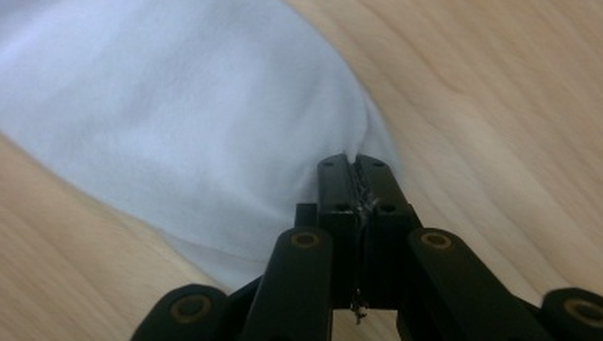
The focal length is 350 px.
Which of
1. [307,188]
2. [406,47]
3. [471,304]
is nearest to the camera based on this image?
[471,304]

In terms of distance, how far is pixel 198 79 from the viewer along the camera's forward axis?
120 mm

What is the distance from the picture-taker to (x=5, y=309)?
0.379 feet

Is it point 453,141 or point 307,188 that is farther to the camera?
point 453,141

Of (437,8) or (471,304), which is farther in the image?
(437,8)

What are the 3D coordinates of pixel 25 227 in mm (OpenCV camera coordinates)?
(-89, 18, 116)

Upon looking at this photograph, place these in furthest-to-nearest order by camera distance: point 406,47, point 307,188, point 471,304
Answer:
point 406,47, point 307,188, point 471,304

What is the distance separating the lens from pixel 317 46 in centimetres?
12.5

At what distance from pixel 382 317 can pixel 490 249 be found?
0.050 metres

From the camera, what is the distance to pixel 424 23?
130 millimetres

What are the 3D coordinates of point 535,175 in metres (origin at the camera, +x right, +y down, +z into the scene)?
(0.093, 0.002, 0.135)

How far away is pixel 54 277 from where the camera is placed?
0.117 meters

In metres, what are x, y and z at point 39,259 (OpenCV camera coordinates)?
(-0.085, 0.029, 0.117)

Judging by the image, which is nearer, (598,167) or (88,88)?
(88,88)

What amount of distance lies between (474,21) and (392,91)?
0.142 feet

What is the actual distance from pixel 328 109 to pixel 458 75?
52mm

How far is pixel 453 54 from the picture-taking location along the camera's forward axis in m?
0.131

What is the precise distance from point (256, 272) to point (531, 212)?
4.30 inches

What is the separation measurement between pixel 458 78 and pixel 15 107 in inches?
6.02

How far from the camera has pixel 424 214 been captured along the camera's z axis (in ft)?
0.427

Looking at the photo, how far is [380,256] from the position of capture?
7.8 cm

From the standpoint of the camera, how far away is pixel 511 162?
0.133m

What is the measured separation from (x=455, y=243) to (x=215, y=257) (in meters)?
0.080
